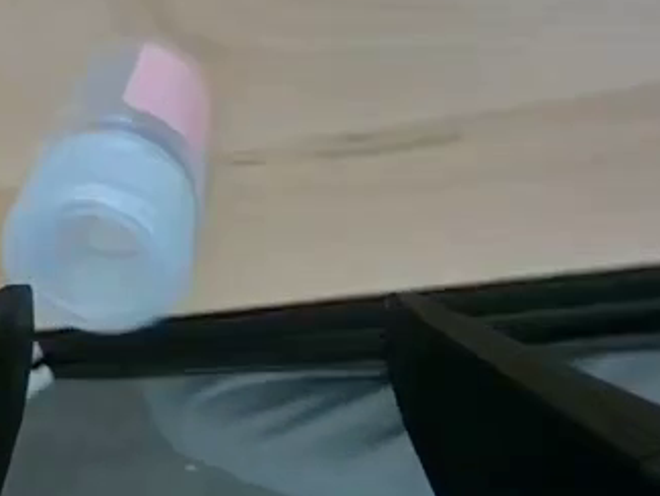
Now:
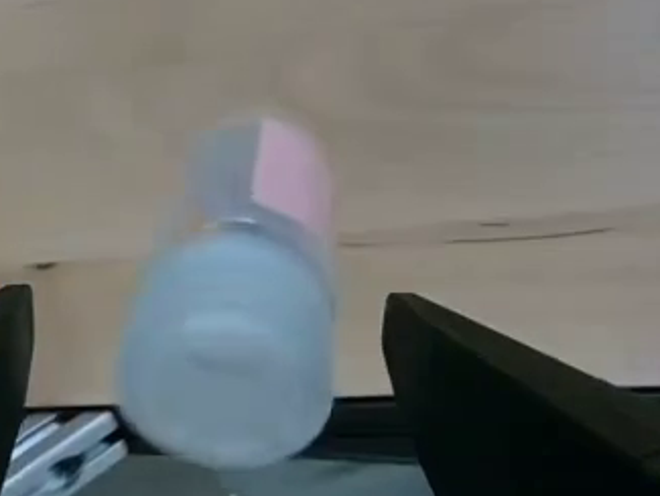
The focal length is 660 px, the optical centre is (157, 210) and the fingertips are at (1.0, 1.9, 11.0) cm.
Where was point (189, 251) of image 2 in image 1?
[67, 145]
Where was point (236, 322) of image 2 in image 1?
[102, 198]
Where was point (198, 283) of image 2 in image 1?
[73, 170]
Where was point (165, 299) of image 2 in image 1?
[46, 185]
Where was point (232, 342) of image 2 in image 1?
[106, 223]
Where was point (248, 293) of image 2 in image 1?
[112, 175]
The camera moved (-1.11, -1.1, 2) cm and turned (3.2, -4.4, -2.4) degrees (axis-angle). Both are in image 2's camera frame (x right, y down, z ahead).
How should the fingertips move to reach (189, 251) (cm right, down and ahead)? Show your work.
Match in image 1: (67, 145)
Lens distortion: small
With the camera's turn undone = (67, 145) rotated by (-3.2, 4.4, 2.4) degrees = (120, 180)
Disparity in y = 180 - 251 = -71 px
Pixels from centre = 180 - 210 = -30 px
Depth = (focal length · move down - pixels from centre · move ahead) / disparity = (660 · (-1.1) - (-30) · 2) / (-71) = (-726 - (-60)) / (-71) = -666 / (-71) = 9.4 cm
Right of the camera = (x - centre x) · depth / focal length = (189 - 157) · 9.4 / 660 = 0.5 cm
Down from the camera = (y - centre y) · depth / focal length = (251 - 210) · 9.4 / 660 = 0.6 cm
Offset = (right, down, depth) - fingertips = (0.5, 0.6, 9.4) - (1.0, 1.9, 11.0) = (-0.5, -1.3, -1.6) cm
Between the fingers? maybe
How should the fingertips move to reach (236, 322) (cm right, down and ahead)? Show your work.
Match in image 1: (102, 198)
Lens distortion: small
With the camera's turn undone = (102, 198) rotated by (-3.2, 4.4, 2.4) degrees = (153, 234)
Disparity in y = 234 - 322 = -88 px
Pixels from centre = 234 - 210 = 24 px
Depth = (focal length · move down - pixels from centre · move ahead) / disparity = (660 · (-1.1) - 24 · 2) / (-88) = (-726 - 48) / (-88) = -774 / (-88) = 8.8 cm
Right of the camera = (x - centre x) · depth / focal length = (236 - 157) · 8.8 / 660 = 1.1 cm
Down from the camera = (y - centre y) · depth / focal length = (322 - 210) · 8.8 / 660 = 1.5 cm
Offset = (right, down, depth) - fingertips = (1.1, 1.5, 8.8) - (1.0, 1.9, 11.0) = (0.1, -0.4, -2.2) cm
Between the fingers? maybe
